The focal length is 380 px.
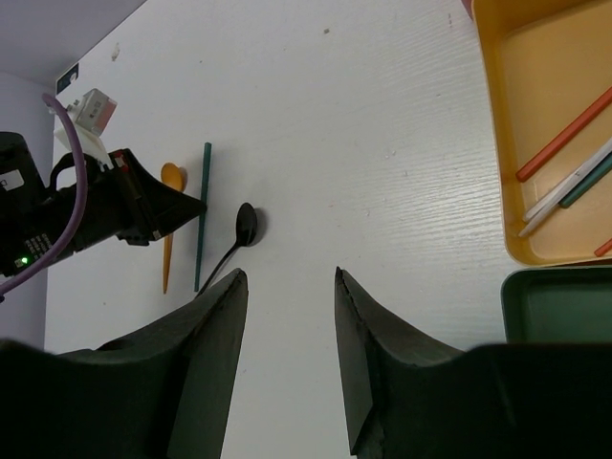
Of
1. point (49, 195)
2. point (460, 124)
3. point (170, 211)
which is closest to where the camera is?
point (460, 124)

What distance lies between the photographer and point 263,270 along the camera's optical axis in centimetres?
40.5

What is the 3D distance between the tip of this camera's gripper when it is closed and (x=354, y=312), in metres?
0.054

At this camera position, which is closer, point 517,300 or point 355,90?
point 517,300

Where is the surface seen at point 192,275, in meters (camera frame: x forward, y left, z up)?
(0.477, 0.145, -0.052)

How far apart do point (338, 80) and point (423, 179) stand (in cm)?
13.8

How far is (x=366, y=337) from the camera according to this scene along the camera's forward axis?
0.269ft

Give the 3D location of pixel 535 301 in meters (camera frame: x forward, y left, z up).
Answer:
(0.251, -0.155, -0.045)

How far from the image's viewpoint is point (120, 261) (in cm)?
59.0

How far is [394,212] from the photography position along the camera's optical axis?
320 millimetres

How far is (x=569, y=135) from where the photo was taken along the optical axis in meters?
0.245

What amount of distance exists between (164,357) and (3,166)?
12.05 inches

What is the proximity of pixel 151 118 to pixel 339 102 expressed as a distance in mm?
343

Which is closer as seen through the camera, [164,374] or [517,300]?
[164,374]

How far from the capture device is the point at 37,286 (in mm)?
781

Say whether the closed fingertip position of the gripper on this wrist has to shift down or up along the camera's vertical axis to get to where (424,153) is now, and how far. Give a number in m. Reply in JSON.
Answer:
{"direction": "up", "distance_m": 0.084}

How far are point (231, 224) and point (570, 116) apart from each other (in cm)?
33.4

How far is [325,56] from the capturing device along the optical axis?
0.379 meters

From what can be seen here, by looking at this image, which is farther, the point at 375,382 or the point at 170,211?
the point at 170,211

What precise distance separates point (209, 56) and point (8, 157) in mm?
294

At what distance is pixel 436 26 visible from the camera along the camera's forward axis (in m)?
0.311

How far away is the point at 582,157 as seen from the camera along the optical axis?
0.793 ft

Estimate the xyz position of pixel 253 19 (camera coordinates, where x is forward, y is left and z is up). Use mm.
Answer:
(449, 63, 260)

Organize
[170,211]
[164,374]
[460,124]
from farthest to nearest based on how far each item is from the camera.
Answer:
[170,211] > [460,124] > [164,374]

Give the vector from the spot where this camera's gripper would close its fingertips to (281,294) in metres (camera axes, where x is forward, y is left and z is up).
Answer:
(0.238, 0.019, -0.044)

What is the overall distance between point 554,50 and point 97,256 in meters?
0.677

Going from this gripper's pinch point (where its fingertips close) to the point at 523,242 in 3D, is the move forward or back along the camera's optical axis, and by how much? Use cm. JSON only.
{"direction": "forward", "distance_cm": 10.4}
